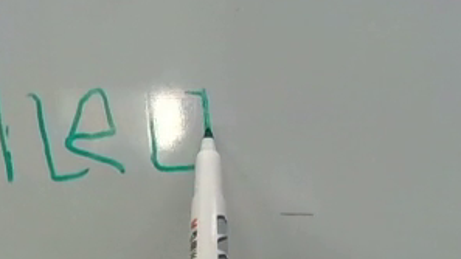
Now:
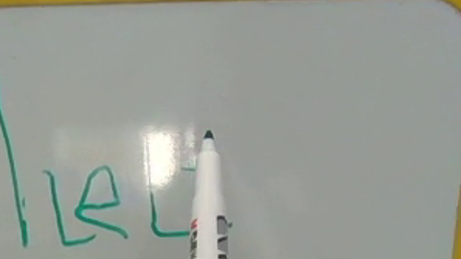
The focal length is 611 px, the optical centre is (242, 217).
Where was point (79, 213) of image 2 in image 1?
[70, 143]
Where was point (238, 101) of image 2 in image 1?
[251, 14]
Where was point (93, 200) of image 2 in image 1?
[86, 129]
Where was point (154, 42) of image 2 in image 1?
out of view
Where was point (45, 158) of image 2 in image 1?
[30, 80]
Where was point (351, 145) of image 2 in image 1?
[381, 67]
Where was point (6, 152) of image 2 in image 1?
out of view
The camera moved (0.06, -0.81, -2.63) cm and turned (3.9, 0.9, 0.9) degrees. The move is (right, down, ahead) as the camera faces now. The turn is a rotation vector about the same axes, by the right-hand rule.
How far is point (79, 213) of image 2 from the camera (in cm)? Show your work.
Same point in image 1: (70, 143)
Lens distortion: small
Corrected for the turn = (70, 143) rotated by (-3.9, -0.9, -0.9) degrees = (60, 187)
Shift in y = 187 - 213 = -26 px
Pixels from centre = 187 - 217 = -30 px
Depth = (focal length * move down - pixels from centre * move ahead) / shift = (611 * (-0.81) - (-30) * (-2.63)) / (-26) = (-494.91 - 78.9) / (-26) = -573.81 / (-26) = 22.1 cm
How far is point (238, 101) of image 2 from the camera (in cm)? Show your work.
Same point in image 1: (251, 14)
Lens distortion: small
Corrected for the turn = (251, 14) rotated by (-3.9, -0.9, -0.9) degrees = (239, 59)
Shift in y = 59 - 101 = -42 px
Pixels from centre = 59 - 217 = -158 px
Depth = (focal length * move down - pixels from centre * move ahead) / shift = (611 * (-0.81) - (-158) * (-2.63)) / (-42) = (-494.91 - 415.54) / (-42) = -910.45 / (-42) = 21.7 cm
